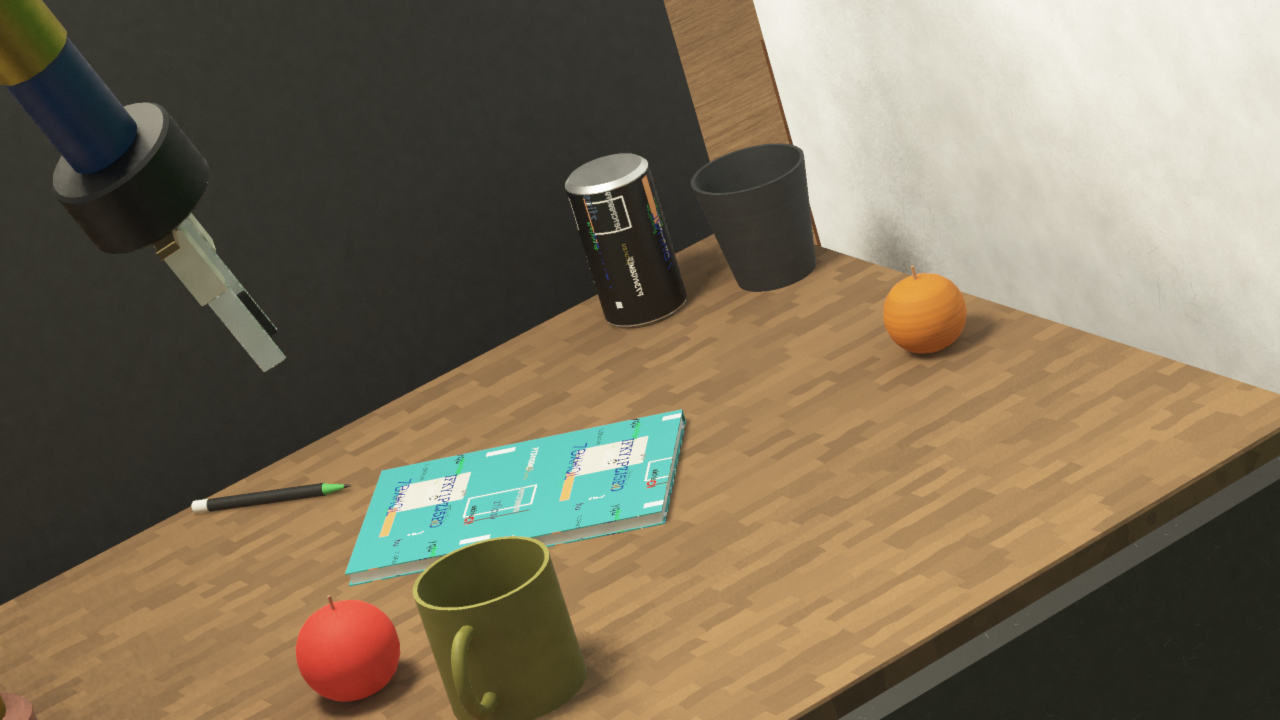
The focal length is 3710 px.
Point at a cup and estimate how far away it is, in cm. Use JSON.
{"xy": [760, 214], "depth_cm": 281.6}
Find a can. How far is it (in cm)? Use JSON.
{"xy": [626, 240], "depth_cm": 282.4}
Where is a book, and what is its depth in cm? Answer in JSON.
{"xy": [521, 495], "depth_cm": 262.1}
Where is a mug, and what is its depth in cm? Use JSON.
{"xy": [500, 630], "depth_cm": 231.8}
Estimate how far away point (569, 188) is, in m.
2.83
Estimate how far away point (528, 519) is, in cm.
258.3
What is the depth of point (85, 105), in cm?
200.2
